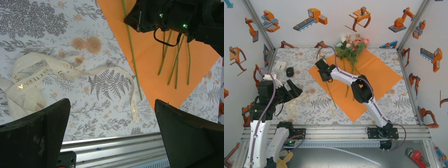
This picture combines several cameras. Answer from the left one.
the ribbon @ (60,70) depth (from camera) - 11.7 in
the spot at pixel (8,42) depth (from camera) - 10.9 in
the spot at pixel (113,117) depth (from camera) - 16.0 in
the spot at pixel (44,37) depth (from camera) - 12.2 in
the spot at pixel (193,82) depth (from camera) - 23.6 in
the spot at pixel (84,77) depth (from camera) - 14.2 in
